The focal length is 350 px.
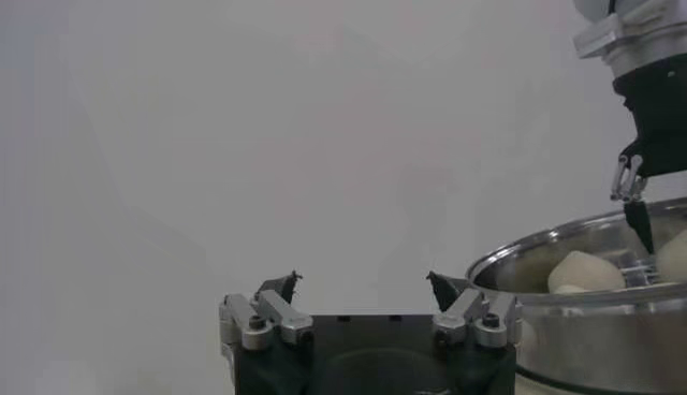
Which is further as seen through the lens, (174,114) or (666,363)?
(174,114)

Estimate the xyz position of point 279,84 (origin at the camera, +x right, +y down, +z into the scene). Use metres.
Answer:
(-0.118, -0.206, 0.633)

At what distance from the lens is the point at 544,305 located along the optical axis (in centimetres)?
25.4

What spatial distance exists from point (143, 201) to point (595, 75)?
2.815 ft

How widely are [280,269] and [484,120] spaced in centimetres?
45.9

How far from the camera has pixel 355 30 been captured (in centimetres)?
65.4

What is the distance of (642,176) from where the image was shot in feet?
1.198

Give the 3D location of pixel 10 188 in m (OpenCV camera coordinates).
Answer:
(-0.566, -0.018, 0.591)

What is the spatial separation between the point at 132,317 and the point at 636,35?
0.780 metres

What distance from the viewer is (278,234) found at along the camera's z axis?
2.040ft

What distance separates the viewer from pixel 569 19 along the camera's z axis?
0.669 m

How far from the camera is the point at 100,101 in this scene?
0.607 metres

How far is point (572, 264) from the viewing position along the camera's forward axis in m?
0.396

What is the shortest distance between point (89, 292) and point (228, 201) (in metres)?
0.280

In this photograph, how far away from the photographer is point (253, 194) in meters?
0.622

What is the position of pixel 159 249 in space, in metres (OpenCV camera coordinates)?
(-0.322, 0.087, 0.608)

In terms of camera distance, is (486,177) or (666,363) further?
(486,177)

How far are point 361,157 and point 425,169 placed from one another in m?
0.119

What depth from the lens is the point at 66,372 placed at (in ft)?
1.943

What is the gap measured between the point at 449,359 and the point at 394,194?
50.5cm
